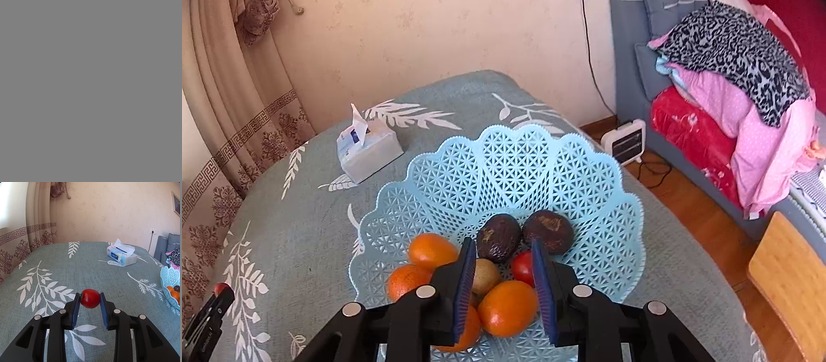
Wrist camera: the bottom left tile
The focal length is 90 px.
what depth is the tissue box located at (121, 255) at
Answer in centimetres.

Roughly 32.6 cm

Nearer to camera: the red tomato located at (90, 298), or the spot at (66, 235)?

The red tomato located at (90, 298)

Between the spot at (109, 321) and the grey-green leaf-print tablecloth located at (76, 272), which is further from where the shot was taken?

The grey-green leaf-print tablecloth located at (76, 272)

Estimate the distance that separates the spot at (109, 321) and the tissue box located at (121, 255). Answer in centimetres.

Roughly 30.4 cm

For this image, determine the depth of the spot at (70, 207). Answer in centimetres.

Roughly 81.1 cm

For my depth test, please say which of the spot at (54, 210) and the spot at (107, 237) is the farther object.

The spot at (107, 237)

